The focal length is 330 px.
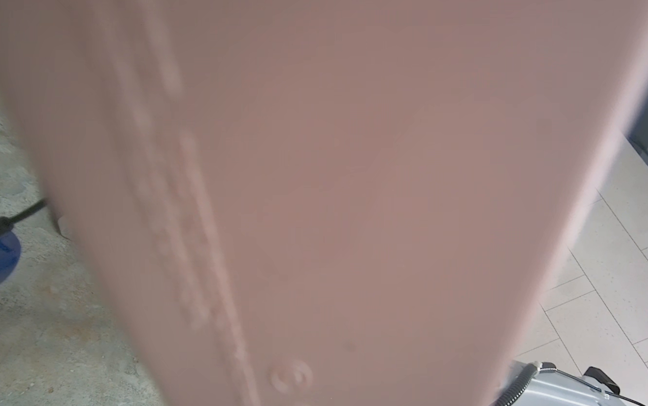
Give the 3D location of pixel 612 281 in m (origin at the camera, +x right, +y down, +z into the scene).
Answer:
(0.680, 0.174, 0.725)

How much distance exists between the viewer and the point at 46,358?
22.4cm

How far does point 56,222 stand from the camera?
281 millimetres

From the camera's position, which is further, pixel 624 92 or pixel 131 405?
pixel 131 405

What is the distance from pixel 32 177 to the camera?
27.9cm

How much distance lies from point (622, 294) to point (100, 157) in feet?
3.28

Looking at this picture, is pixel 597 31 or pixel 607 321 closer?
pixel 597 31

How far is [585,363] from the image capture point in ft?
2.23

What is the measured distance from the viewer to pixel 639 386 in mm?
633

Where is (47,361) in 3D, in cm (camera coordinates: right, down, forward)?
(-19.1, 10.3, 22.3)

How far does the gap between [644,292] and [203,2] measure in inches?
39.95

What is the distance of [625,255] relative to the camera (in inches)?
29.11

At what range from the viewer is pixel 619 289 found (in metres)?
0.71

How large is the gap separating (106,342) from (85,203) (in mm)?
295

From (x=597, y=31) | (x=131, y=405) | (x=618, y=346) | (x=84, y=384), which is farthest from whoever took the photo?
(x=618, y=346)

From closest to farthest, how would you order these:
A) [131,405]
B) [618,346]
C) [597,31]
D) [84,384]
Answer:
[597,31] < [84,384] < [131,405] < [618,346]

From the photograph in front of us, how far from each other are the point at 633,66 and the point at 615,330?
0.94 metres

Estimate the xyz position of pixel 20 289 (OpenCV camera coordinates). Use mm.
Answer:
(-211, 57, 230)

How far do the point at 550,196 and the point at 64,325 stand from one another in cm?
31.8

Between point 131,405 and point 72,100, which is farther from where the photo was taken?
point 131,405

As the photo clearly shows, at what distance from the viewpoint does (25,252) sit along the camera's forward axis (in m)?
0.25

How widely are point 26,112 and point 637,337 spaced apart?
1003 mm

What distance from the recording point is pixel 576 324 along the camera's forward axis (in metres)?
0.71
